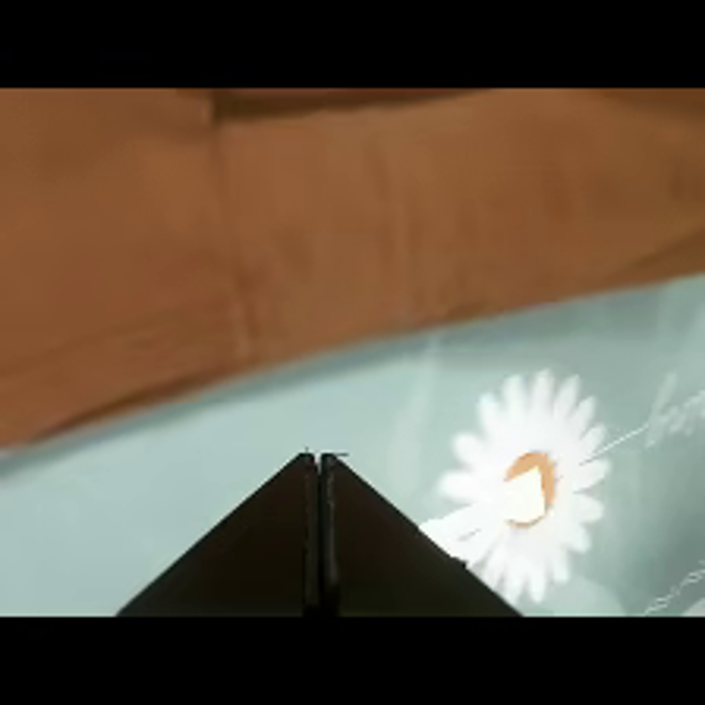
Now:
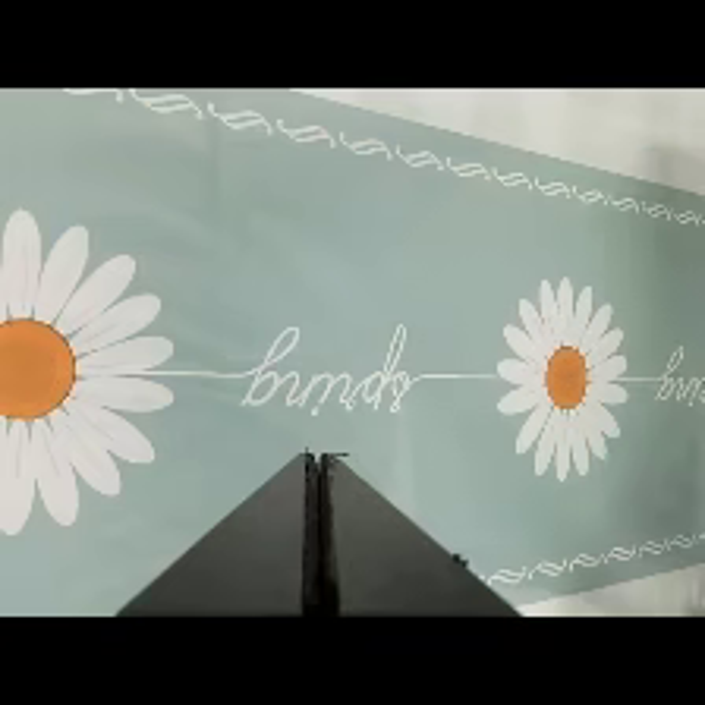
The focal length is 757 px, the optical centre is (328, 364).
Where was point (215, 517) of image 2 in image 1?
out of view
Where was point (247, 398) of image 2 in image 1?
out of view
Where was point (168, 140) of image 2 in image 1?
out of view
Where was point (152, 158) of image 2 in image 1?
out of view
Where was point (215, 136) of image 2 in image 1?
out of view
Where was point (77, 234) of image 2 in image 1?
out of view
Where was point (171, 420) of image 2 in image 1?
out of view
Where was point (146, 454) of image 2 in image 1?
out of view
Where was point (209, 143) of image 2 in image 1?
out of view
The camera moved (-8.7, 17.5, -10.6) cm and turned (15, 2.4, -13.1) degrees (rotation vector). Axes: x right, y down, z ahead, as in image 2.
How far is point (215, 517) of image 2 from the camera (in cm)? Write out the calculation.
Same point in image 1: out of view, so can't triangulate
Depth by eye ≈ 33.5 cm
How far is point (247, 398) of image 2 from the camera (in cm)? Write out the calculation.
Same point in image 1: out of view, so can't triangulate
Depth by eye ≈ 34.4 cm
